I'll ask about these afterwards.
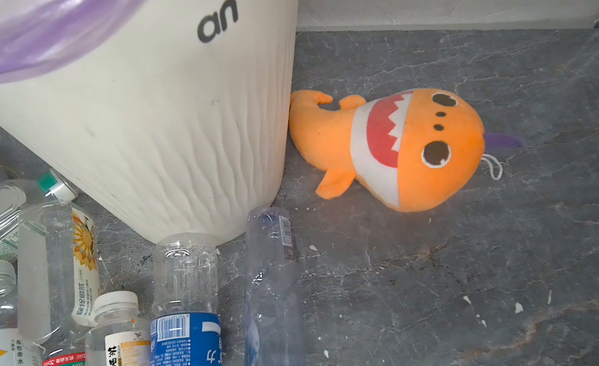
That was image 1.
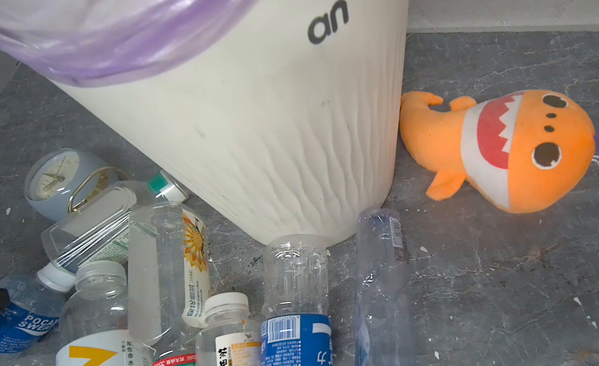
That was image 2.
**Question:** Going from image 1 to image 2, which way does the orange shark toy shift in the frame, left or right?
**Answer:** Right

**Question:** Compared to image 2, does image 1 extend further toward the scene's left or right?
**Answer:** Right

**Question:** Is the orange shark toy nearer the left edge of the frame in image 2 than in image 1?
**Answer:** No

